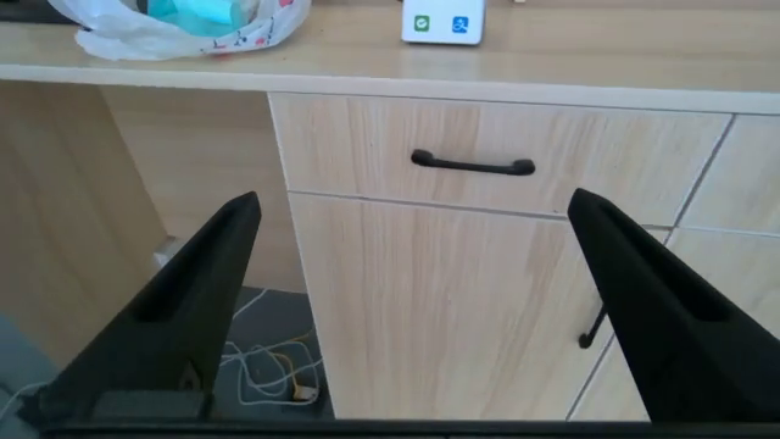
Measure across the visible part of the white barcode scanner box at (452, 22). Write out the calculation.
Actual span: about 9.1 cm
Opposite edges: (402, 22), (483, 22)
Span in the image = 483 - 402 = 81 px
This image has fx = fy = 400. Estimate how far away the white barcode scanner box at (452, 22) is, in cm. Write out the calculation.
Depth = focal length * actual span / span in the image = 400 * 9.1 / 81 = 44.9 cm
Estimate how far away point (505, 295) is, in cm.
55.2
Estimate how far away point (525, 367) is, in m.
0.649
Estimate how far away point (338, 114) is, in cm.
40.9
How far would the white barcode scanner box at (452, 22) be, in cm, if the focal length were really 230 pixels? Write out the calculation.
Depth = focal length * actual span / span in the image = 230 * 9.1 / 81 = 25.8 cm
